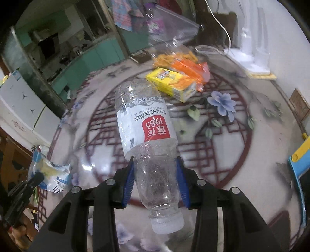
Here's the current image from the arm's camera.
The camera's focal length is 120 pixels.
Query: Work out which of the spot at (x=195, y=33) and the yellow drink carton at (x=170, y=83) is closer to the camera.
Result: The yellow drink carton at (x=170, y=83) is nearer.
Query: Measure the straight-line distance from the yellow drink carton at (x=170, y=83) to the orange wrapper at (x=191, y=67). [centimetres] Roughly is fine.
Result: They're about 8 cm apart.
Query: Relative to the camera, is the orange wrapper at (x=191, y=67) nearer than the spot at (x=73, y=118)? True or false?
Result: true
